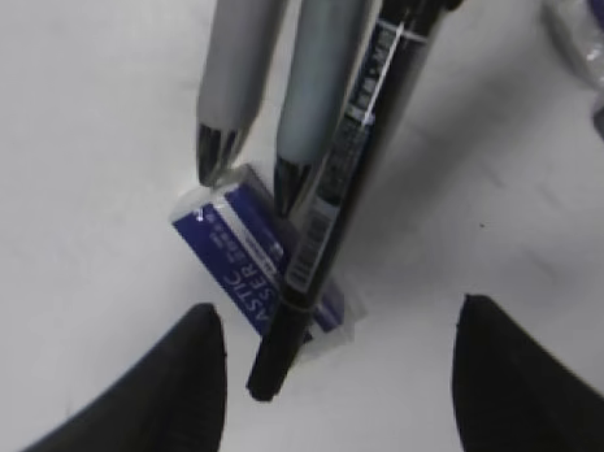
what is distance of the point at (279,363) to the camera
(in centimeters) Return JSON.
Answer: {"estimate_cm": 15.3}
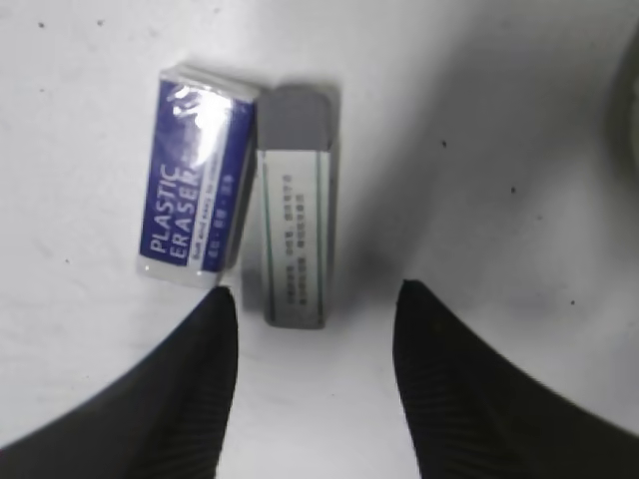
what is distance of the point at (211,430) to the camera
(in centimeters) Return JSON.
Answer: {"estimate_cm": 9.7}
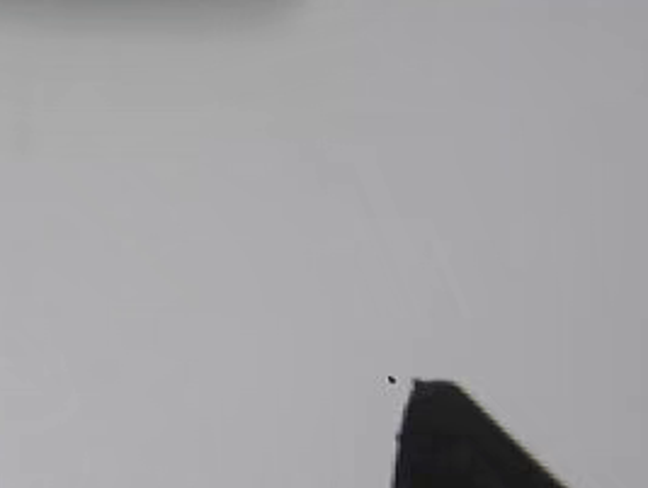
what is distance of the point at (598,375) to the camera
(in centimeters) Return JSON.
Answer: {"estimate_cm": 38.8}
